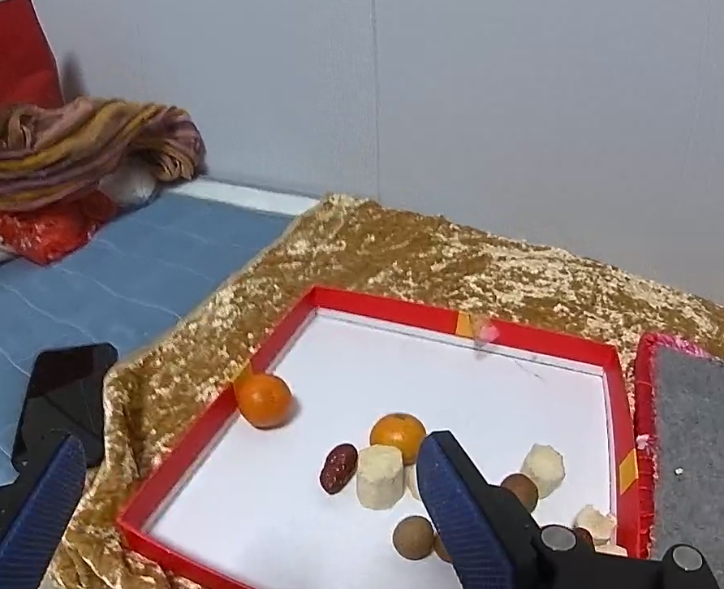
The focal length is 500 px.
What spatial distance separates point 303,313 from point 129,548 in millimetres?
240

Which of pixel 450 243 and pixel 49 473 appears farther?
pixel 450 243

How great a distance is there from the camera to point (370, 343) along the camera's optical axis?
0.408 meters

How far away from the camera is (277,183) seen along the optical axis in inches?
26.76

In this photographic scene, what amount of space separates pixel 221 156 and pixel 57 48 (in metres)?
0.437

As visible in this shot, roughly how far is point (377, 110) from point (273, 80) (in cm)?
14.9

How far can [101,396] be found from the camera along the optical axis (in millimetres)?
333

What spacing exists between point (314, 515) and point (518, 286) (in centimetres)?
31.0

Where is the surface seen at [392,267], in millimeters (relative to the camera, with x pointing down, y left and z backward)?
(-27, -31, -505)

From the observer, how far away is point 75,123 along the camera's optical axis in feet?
1.761

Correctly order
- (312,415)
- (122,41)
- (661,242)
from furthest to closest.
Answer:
(122,41) → (661,242) → (312,415)

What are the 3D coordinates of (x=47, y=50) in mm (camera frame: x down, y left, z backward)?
(-407, 486, -624)

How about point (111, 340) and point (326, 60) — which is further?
point (326, 60)

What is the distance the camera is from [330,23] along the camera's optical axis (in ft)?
1.760

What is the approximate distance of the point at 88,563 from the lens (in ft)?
0.664

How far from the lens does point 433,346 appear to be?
0.408 meters

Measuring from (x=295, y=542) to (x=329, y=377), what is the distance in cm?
14.2

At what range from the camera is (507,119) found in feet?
1.678

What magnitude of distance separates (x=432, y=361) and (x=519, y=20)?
1.176 feet

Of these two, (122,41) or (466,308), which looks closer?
(466,308)

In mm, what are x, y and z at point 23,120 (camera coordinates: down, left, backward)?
(-239, 436, -525)

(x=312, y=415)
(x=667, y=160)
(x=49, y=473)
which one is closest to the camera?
(x=49, y=473)

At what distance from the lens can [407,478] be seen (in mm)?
278
